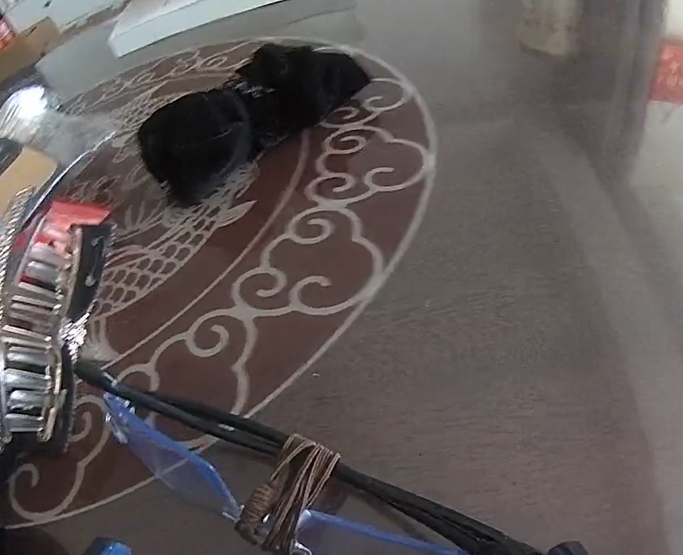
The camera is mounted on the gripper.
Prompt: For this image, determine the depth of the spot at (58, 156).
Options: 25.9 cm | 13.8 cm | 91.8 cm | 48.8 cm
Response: 25.9 cm

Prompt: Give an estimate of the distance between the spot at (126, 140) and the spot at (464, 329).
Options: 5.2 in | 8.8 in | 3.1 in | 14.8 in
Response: 8.8 in

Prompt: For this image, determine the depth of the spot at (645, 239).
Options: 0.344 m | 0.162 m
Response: 0.162 m

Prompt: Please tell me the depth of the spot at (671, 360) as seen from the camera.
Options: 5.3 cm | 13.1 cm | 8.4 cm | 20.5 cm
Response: 13.1 cm

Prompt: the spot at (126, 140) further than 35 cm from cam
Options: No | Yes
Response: No

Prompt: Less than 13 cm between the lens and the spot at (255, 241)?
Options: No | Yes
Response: No

